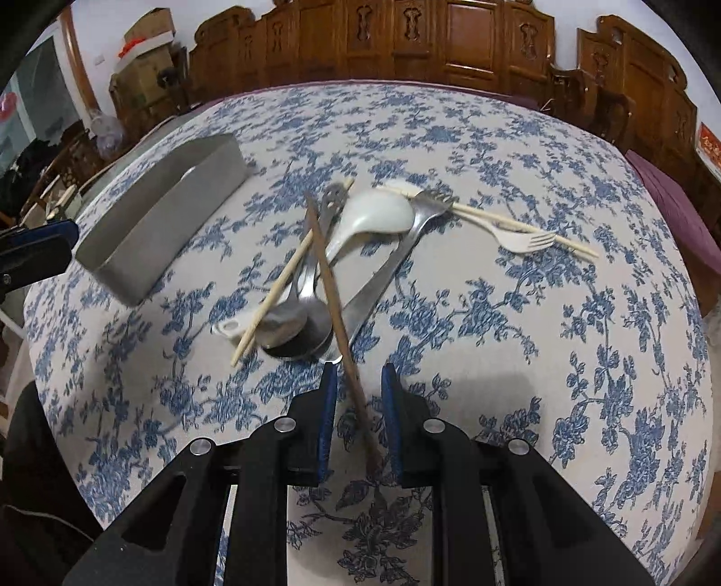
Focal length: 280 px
farther from lens, the point at <492, 406> or the point at <339, 296> - the point at <339, 296>
farther from lens, the point at <193, 123> or the point at <286, 333> - the point at <193, 123>
farther from lens, the point at <151, 368> or the point at <174, 419> - the point at <151, 368>
